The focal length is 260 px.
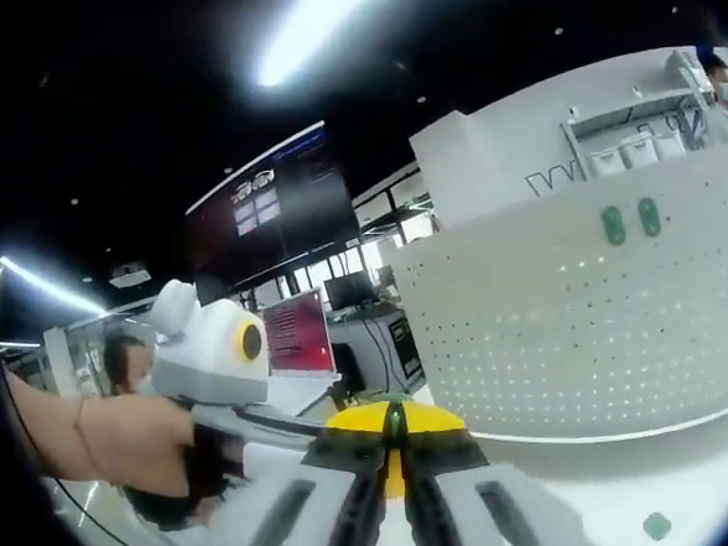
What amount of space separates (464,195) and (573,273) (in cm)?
261.8

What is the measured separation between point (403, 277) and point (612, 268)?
12.64 inches

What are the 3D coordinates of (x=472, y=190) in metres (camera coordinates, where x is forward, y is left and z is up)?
(2.499, -1.125, 0.888)

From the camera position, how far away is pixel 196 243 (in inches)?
29.71

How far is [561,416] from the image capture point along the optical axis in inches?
10.23

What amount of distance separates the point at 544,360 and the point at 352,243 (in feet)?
1.509

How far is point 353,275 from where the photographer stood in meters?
3.067

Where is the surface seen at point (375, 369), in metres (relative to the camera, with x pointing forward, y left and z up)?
(2.495, -0.106, -0.964)

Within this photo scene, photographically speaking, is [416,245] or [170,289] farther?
[416,245]

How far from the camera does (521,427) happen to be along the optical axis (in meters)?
0.313

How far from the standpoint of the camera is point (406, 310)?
446mm

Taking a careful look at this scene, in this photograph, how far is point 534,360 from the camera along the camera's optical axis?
0.947 ft

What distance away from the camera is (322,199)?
24.21 inches

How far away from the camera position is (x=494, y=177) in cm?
231.6

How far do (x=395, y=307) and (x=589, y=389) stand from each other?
236.3 cm

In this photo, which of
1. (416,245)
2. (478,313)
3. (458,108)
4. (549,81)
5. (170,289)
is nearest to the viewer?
(170,289)

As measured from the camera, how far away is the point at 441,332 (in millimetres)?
400

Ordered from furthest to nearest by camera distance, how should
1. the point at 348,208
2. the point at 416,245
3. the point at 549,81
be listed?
the point at 549,81 → the point at 348,208 → the point at 416,245

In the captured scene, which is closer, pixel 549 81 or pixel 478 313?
pixel 478 313

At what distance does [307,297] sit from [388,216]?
383.5cm

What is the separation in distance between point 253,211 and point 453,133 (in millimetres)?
2605

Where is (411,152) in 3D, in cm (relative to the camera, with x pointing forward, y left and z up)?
(337.9, -63.9, 170.1)

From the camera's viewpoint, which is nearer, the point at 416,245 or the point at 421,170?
the point at 416,245
